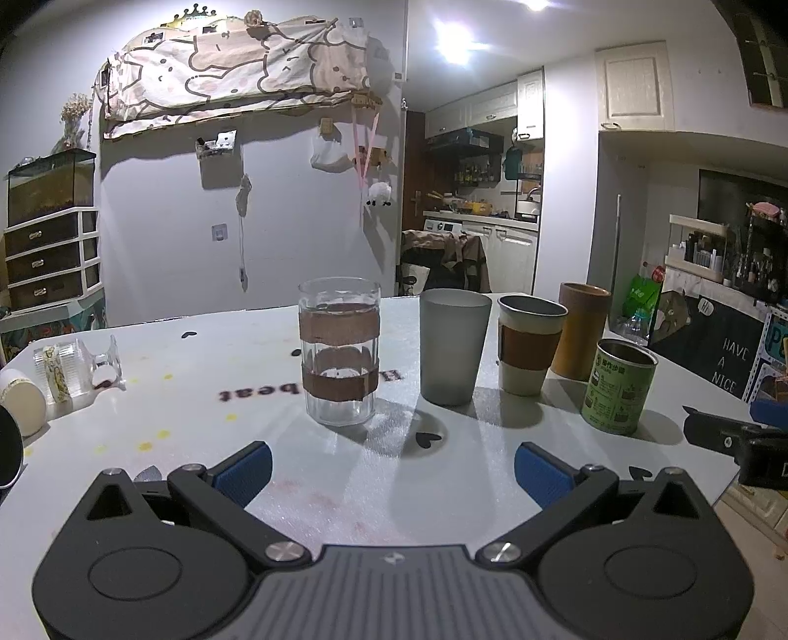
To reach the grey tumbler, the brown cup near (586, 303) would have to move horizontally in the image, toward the left.
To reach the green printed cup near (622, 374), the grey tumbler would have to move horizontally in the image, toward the right.
